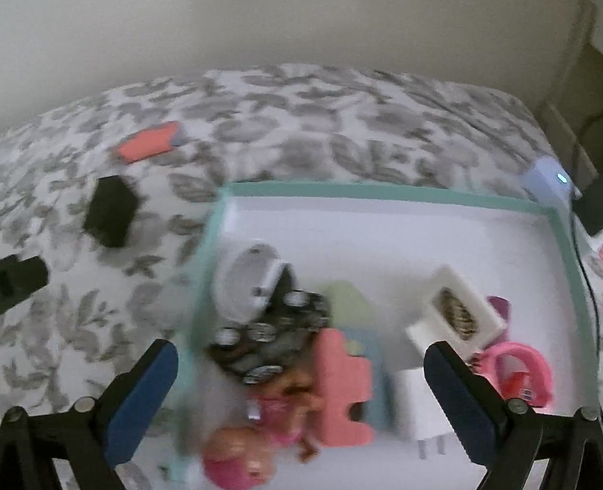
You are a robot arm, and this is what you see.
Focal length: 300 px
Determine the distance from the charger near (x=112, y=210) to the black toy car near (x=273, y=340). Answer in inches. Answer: 7.2 in
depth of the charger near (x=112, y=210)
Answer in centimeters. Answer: 21.9 cm
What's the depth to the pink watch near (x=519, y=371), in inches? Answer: 5.9 in
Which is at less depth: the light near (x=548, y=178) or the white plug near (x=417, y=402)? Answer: the white plug
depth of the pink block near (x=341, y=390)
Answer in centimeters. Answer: 14.8 cm
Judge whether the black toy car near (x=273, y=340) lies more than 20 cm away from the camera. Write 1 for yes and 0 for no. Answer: 0
